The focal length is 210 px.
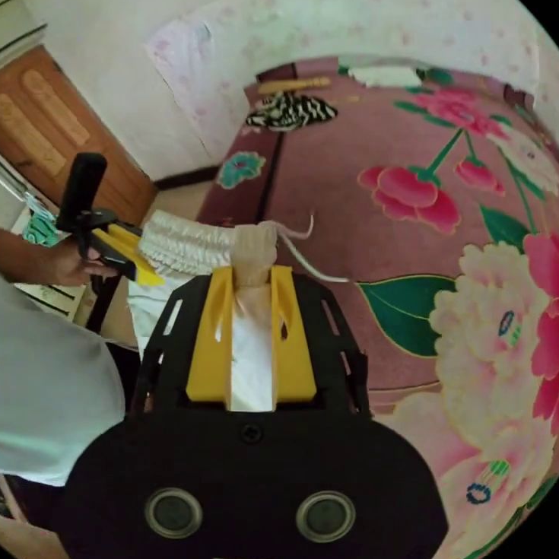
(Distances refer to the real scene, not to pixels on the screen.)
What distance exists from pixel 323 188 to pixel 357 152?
20.2 cm

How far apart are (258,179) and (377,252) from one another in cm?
40.9

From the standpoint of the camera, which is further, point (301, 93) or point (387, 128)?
point (301, 93)

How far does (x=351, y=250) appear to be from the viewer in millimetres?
451

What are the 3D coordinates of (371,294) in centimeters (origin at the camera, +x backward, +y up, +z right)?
(-40.5, -3.1, 18.3)

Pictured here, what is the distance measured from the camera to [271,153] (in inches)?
25.99

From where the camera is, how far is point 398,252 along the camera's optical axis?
42.7cm

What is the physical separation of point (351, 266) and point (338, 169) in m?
0.312

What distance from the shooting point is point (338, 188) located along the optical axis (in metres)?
0.529

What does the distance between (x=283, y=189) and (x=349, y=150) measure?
263 millimetres

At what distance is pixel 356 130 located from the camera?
62.6 cm

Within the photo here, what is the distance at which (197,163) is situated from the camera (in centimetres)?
195.1

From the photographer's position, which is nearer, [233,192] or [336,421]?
[336,421]

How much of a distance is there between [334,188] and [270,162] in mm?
248

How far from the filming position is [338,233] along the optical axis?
1.555 feet

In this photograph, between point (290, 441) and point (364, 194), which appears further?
point (364, 194)

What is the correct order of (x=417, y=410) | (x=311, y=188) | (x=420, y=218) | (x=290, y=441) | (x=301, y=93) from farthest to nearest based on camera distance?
(x=301, y=93) → (x=311, y=188) → (x=420, y=218) → (x=417, y=410) → (x=290, y=441)

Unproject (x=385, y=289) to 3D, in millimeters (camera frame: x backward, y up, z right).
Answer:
(-403, -21, 214)

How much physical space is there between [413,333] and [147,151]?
2.658 metres

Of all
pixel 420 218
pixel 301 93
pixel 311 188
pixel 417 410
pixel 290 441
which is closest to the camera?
pixel 290 441

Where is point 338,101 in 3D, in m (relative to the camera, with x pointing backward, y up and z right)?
(-0.746, 0.790, 0.294)

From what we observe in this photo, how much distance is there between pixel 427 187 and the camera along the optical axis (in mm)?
477

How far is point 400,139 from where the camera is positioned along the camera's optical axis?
57.0 centimetres
